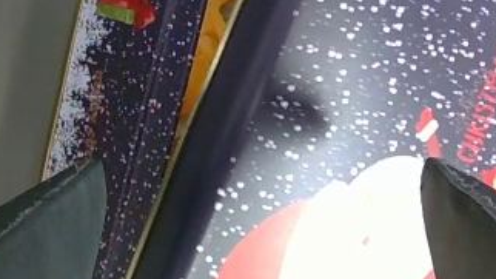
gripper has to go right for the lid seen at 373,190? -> yes
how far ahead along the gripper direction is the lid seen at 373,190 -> about 0.4 in
